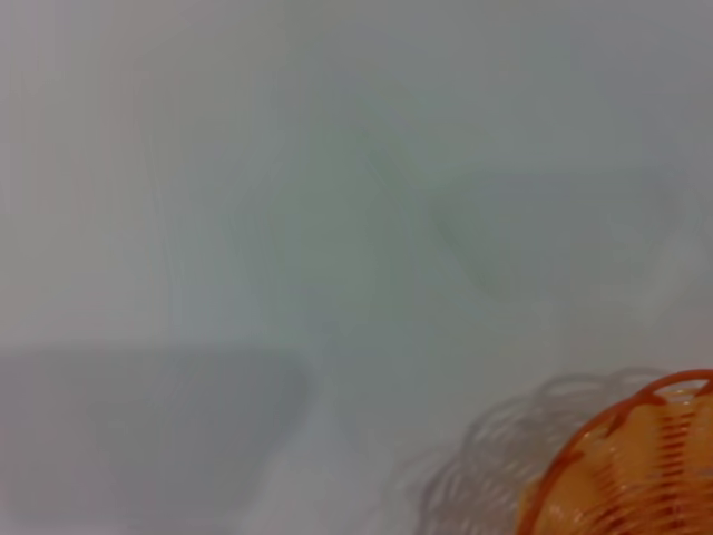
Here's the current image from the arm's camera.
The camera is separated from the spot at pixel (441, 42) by 13.1 inches.
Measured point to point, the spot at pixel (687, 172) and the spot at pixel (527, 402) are 5.6 inches apart.
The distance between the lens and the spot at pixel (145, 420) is 10.6 inches.
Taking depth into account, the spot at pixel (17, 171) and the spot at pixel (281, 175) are 4.4 inches apart.
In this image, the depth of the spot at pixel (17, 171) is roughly 11.5 inches.
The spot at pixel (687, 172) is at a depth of 12.8 inches.
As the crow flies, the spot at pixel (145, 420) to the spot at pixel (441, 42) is 8.7 inches.
